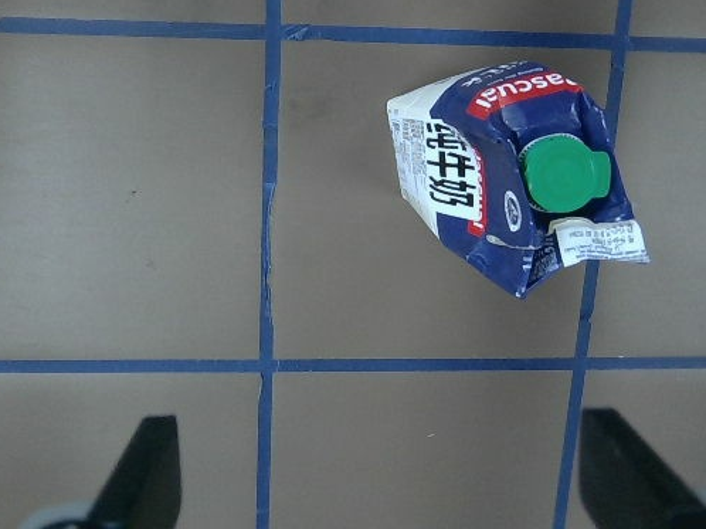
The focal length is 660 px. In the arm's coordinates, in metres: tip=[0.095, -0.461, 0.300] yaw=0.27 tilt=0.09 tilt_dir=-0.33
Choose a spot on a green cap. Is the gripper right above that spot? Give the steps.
Green cap: at (564, 175)
Where the gripper would land: (316, 209)
Offset right in the picture ≈ 0.092 m
Offset up in the picture ≈ 0.045 m
Picture right, in the arm's axes = (cos(yaw), sin(yaw)) = (cos(0.27), sin(0.27)) = (0.964, 0.267)
Picture up, in the arm's axes = (-sin(yaw), cos(yaw)) = (-0.267, 0.964)
Move = offset right × picture right + offset up × picture up = 0.092 × (0.964, 0.267) + 0.045 × (-0.267, 0.964) = (0.077, 0.068) m
Goal = tip + move = (0.095, -0.461) + (0.077, 0.068) = (0.172, -0.393) m
Length of the move = √(0.077² + 0.068²) = 0.103 m
Lined up (within 0.02 m)? 0.103 ≥ 0.02, so no
